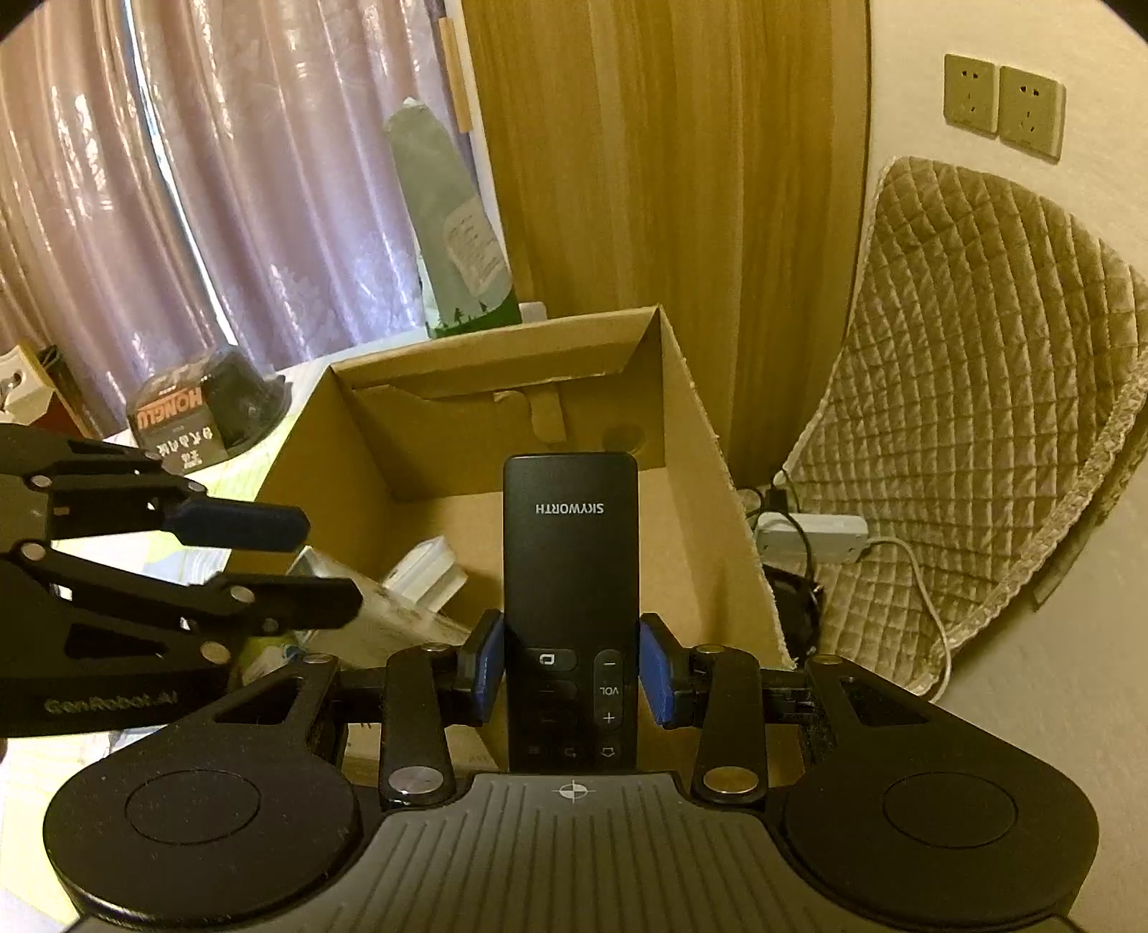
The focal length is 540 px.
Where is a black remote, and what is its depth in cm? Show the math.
Location: (571, 546)
Opposite edges: (503, 613), (638, 612)
Size in the image = √((638 − 503)² + (613 − 612)²) = 135 px
Physical size ≈ 3.5 cm
Depth = focal length × physical size ÷ size in the image = 540 × 3.5 ÷ 135 = 14.0 cm
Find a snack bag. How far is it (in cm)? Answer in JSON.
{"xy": [460, 245], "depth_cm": 39.1}
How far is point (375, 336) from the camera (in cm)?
146.4
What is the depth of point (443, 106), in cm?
101.6
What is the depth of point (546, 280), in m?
0.61
